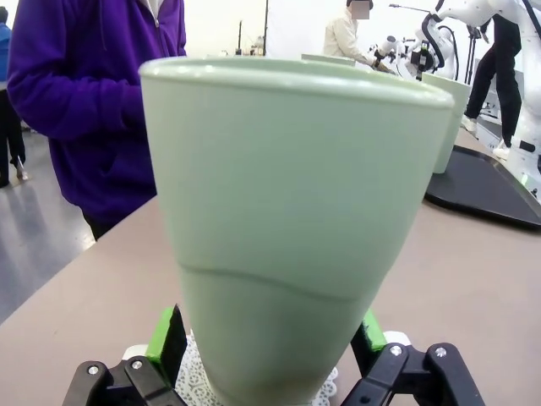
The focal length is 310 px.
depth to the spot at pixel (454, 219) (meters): 0.322
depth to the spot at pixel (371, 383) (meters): 0.077
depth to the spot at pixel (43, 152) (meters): 2.895
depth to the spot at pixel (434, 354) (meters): 0.085
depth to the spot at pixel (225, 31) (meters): 3.842
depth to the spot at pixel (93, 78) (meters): 0.459
